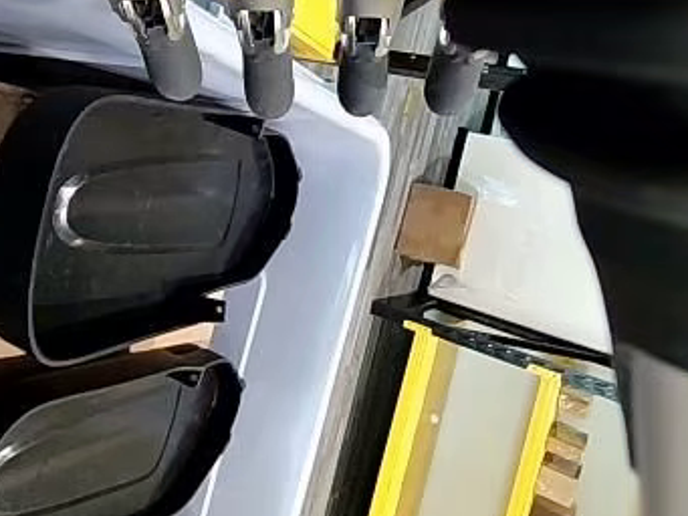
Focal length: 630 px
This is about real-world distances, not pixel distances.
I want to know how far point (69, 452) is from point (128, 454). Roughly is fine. My estimate is 55 mm.
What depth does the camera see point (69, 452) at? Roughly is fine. I'd estimate 339 mm.
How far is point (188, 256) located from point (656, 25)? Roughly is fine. I'd say 362 mm.
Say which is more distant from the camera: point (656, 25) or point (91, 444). That's point (91, 444).
